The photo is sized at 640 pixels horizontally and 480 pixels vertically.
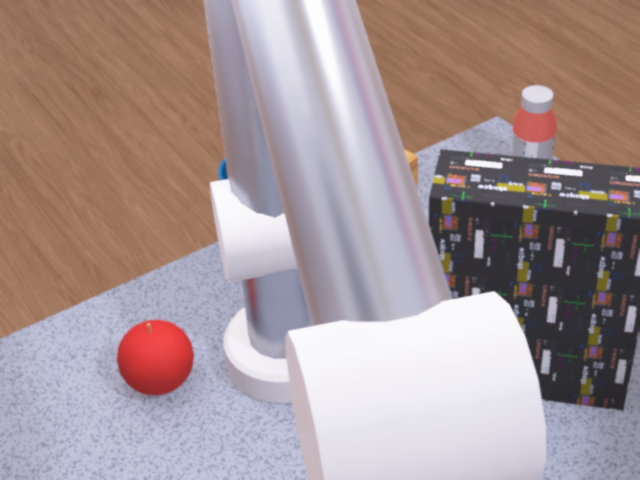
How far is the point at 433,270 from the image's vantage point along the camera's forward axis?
0.481 metres

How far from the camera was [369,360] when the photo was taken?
1.436 feet

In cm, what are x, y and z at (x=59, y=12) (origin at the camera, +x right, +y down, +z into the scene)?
(-76.0, -66.4, 334.9)

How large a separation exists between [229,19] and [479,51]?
93.49 inches

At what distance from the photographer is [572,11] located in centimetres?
322.0

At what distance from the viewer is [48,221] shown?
8.628ft

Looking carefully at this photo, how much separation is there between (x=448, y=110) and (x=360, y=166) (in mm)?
2426

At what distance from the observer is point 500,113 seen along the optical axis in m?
2.867

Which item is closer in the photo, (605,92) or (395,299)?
(395,299)

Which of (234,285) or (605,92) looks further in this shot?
(605,92)

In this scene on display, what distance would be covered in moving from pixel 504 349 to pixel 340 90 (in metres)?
0.149

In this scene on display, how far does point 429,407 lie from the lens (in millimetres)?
431

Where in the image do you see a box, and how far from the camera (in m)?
[548, 261], 0.875 m

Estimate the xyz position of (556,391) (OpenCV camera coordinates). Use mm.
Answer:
(199, 128, 967)

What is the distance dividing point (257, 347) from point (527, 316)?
23.2 centimetres

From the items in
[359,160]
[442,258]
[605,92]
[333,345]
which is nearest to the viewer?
[333,345]

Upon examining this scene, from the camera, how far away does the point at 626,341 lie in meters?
0.912

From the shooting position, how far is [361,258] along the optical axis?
1.554ft
